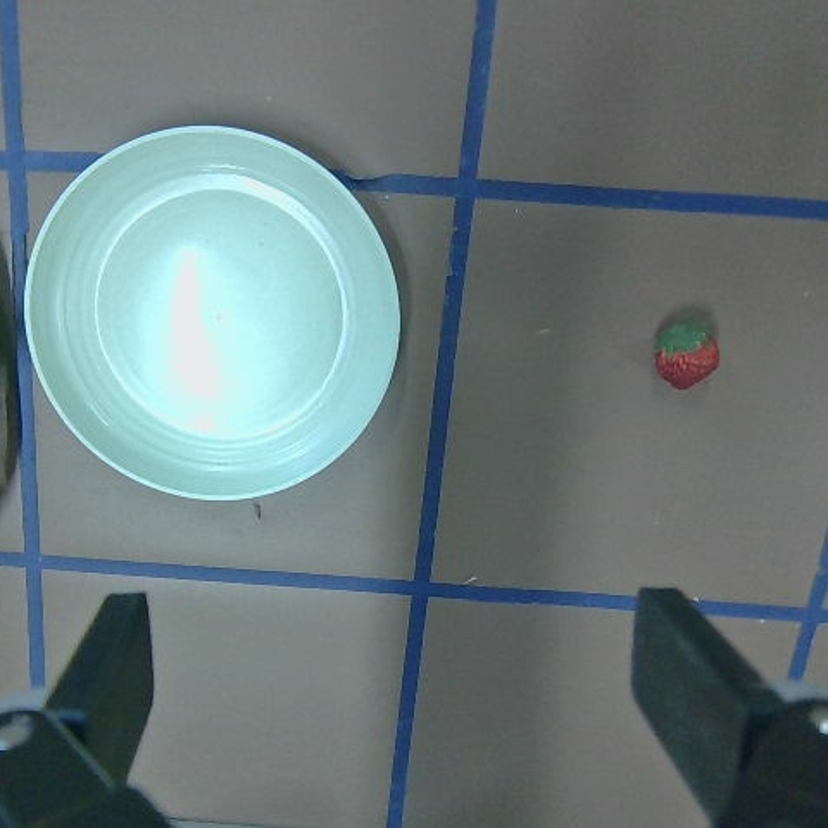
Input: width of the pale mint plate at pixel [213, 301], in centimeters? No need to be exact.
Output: I'd put it at 20 centimeters.
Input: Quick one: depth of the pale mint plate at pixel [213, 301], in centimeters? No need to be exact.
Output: Roughly 44 centimeters.
